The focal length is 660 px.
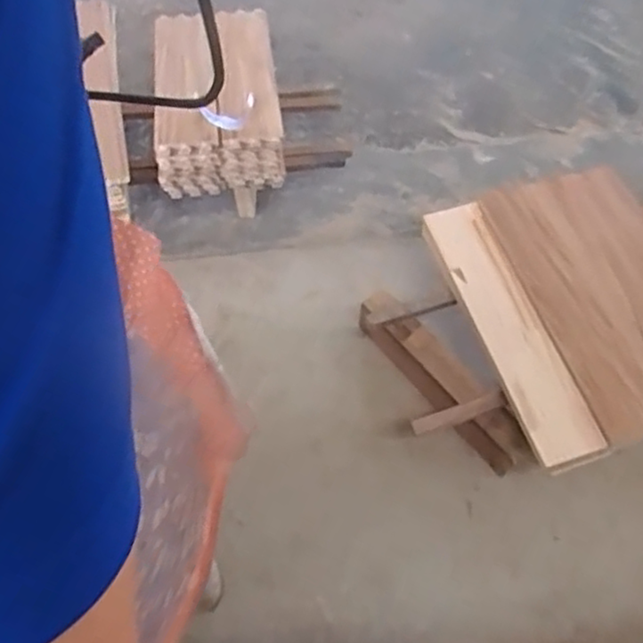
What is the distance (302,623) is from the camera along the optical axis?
3.722 ft

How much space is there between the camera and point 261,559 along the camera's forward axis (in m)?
1.190

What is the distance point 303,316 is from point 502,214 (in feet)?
1.507

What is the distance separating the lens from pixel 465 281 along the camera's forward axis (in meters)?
1.245

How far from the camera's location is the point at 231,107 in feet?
4.065

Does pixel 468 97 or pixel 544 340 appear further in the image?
pixel 468 97

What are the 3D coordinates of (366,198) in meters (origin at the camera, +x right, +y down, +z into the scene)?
(0.103, -0.283, 1.505)

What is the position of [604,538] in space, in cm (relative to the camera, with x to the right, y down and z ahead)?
(51.3, 39.3, 118.9)

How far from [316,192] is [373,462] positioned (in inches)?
24.56

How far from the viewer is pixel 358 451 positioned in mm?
1285

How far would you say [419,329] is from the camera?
1.260 m

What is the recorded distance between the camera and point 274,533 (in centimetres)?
121.3

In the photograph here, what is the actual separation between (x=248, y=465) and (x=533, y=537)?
1.793ft

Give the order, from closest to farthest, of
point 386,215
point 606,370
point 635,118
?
point 606,370 → point 386,215 → point 635,118

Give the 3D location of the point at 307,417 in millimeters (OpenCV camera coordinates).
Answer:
(-28, 193, 1321)

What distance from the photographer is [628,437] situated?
1109 mm

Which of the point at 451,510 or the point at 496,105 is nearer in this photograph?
the point at 451,510

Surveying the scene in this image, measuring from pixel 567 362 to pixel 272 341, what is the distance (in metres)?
0.586

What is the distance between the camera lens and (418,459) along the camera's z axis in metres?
1.273

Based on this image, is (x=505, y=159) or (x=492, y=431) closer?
(x=492, y=431)

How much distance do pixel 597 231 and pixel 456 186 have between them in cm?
34.4

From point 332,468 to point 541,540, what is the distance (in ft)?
1.323

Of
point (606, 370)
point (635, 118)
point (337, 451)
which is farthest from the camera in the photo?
point (635, 118)
